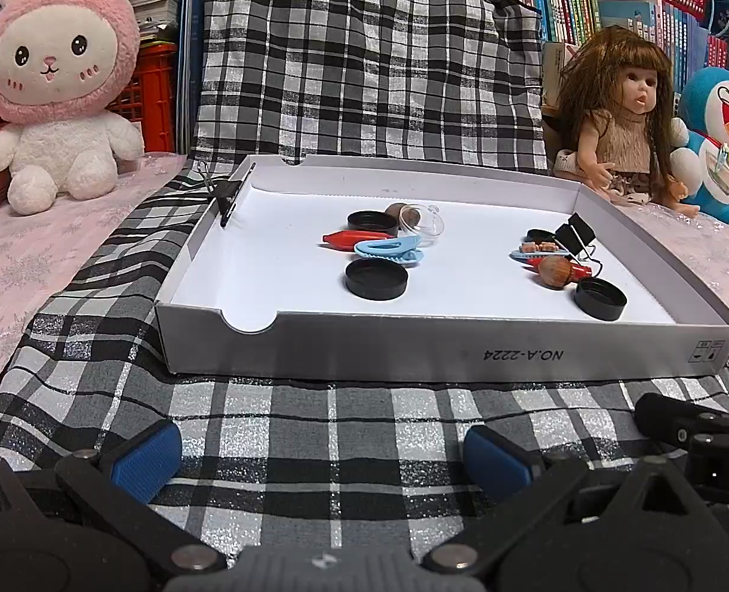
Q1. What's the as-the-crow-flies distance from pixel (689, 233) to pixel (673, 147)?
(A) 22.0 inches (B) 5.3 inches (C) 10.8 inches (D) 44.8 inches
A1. (B)

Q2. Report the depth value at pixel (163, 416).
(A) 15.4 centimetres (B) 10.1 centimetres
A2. (A)

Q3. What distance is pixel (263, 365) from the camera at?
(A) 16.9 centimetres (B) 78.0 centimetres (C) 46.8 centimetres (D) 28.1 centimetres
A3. (A)

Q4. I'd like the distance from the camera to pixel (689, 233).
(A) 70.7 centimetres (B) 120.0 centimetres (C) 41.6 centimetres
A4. (C)

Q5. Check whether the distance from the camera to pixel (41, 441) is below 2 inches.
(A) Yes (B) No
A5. (B)

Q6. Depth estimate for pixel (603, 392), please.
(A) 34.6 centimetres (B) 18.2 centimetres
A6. (B)

